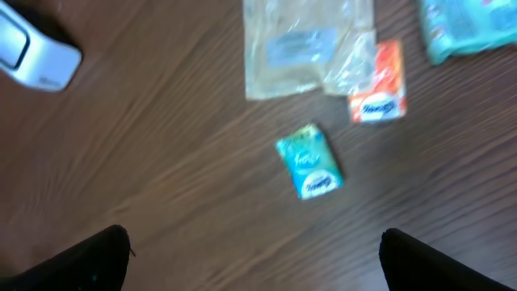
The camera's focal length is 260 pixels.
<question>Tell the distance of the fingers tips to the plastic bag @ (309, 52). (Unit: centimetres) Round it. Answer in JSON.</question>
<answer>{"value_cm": 22}</answer>
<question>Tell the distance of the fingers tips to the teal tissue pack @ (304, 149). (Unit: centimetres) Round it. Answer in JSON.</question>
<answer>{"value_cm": 19}</answer>
